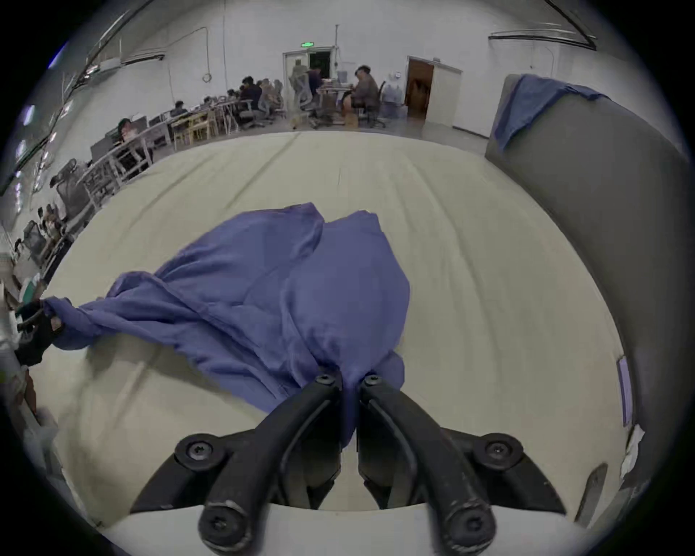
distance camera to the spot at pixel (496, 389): 16.8 cm
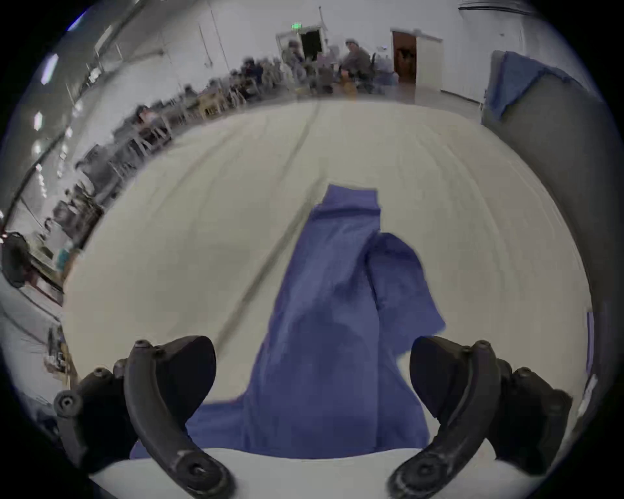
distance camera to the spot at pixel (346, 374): 15.4 cm
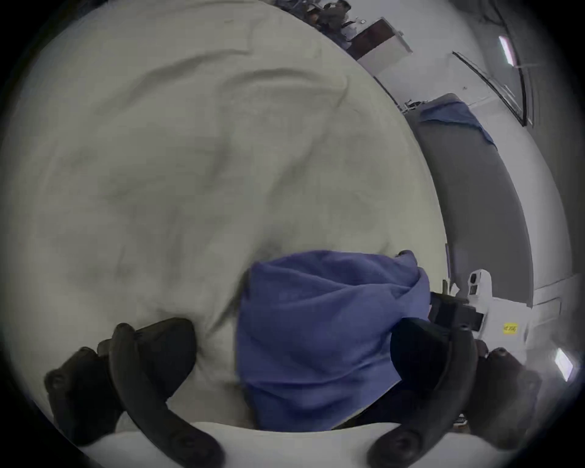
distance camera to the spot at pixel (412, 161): 46.7 cm
